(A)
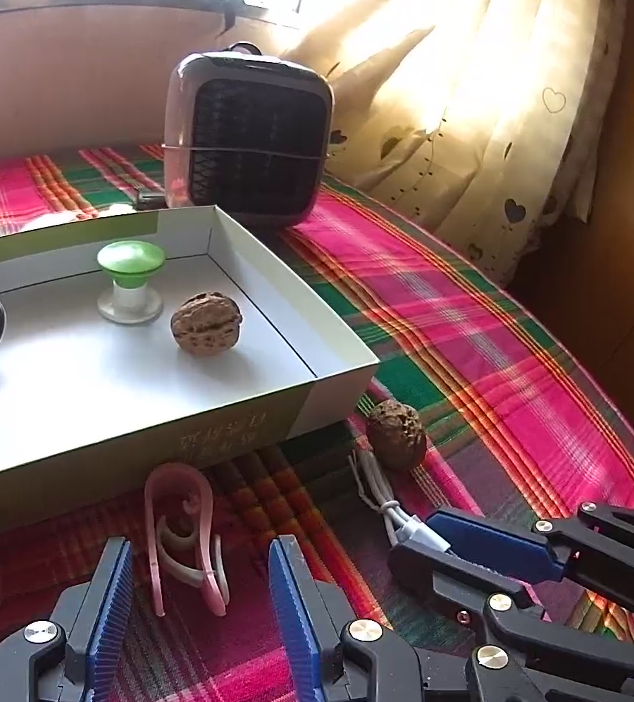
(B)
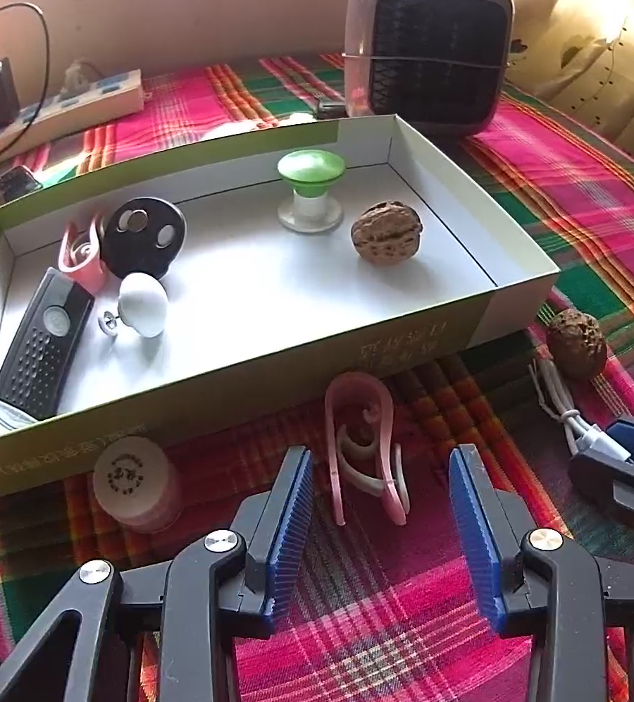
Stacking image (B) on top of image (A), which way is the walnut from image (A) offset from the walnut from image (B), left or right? Left
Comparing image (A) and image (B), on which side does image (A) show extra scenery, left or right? Right
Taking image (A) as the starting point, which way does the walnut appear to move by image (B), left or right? Right
